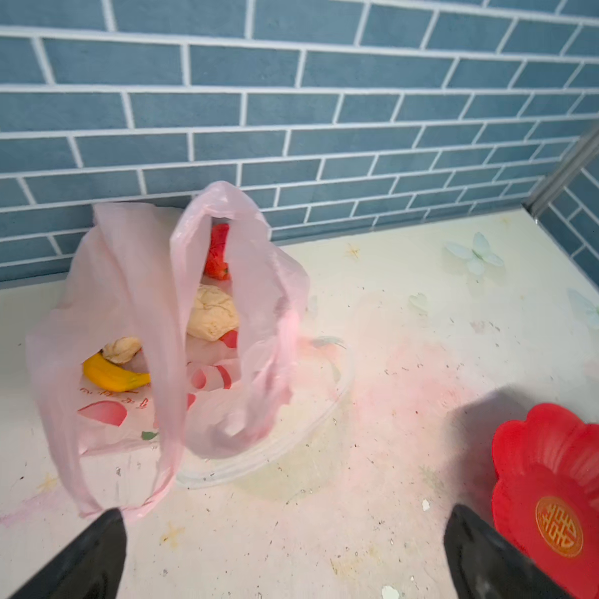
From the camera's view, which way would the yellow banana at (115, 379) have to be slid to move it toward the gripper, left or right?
right
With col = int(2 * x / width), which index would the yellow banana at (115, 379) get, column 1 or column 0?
column 0
